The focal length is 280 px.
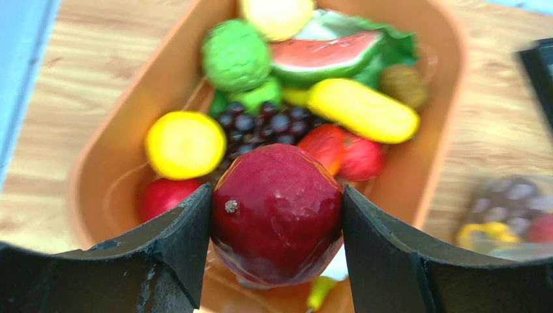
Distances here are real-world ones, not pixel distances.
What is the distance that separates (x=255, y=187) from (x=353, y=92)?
21.2 cm

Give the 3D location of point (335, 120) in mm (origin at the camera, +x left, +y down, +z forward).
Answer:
(-60, -43, 313)

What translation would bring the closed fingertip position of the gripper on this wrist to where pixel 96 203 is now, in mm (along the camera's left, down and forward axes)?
(149, 19, 78)

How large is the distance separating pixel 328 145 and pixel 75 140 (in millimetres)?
331

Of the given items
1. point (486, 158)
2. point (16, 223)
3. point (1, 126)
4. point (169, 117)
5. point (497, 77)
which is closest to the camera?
point (169, 117)

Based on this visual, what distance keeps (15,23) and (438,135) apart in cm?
58.4

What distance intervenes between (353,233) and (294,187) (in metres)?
0.03

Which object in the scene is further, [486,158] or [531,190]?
[486,158]

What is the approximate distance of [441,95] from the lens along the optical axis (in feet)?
1.01

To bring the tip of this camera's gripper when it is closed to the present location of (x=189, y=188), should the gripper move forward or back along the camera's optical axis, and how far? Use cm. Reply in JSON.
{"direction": "forward", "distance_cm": 14.2}

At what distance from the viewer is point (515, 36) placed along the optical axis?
0.56 metres

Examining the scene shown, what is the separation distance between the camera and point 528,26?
1.861 ft

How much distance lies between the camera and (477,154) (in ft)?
1.56

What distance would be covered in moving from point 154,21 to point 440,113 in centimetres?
41.9

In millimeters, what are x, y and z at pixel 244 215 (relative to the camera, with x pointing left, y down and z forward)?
(16, 24, 119)

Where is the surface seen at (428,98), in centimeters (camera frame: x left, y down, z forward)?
(-16.5, -6.9, 31.7)

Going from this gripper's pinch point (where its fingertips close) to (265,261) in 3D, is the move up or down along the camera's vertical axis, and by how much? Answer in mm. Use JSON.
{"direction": "down", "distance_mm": 26}

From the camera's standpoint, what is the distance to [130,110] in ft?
0.78

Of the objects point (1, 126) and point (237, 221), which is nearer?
point (237, 221)

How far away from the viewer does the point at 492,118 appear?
49.8 cm

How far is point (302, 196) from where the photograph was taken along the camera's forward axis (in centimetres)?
12.1

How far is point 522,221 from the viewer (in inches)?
13.27

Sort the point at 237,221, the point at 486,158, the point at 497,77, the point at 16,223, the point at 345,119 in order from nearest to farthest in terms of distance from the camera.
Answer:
1. the point at 237,221
2. the point at 345,119
3. the point at 16,223
4. the point at 486,158
5. the point at 497,77

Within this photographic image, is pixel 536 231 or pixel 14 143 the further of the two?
pixel 14 143

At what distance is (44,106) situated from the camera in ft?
1.23

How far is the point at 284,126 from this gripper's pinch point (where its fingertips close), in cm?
16.9

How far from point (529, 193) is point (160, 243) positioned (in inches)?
17.20
